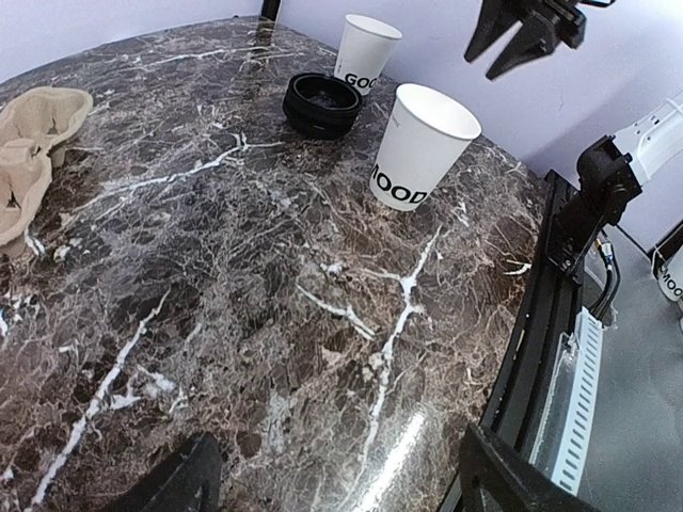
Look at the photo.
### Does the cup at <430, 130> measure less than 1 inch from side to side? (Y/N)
N

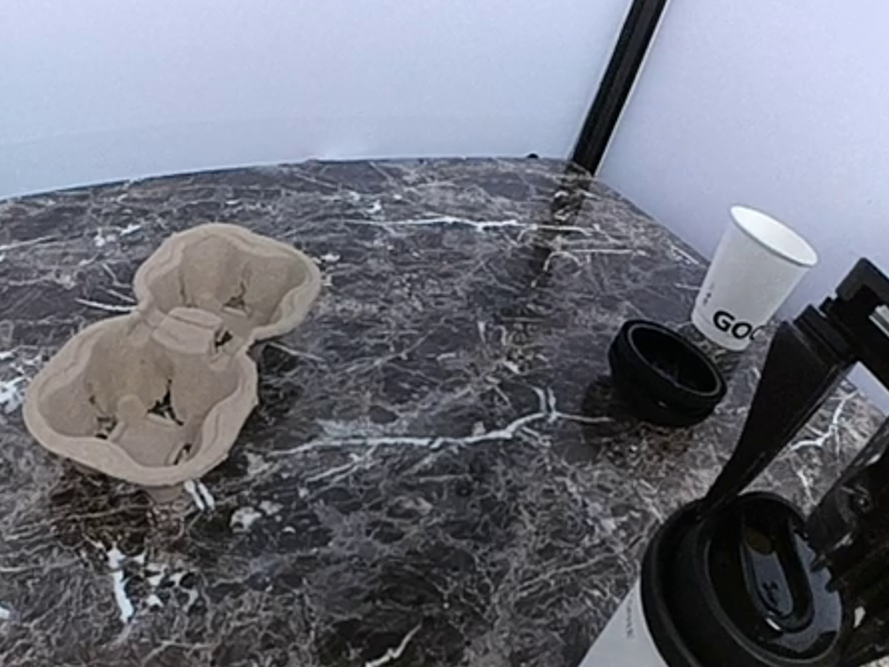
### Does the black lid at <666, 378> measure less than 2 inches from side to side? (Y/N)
N

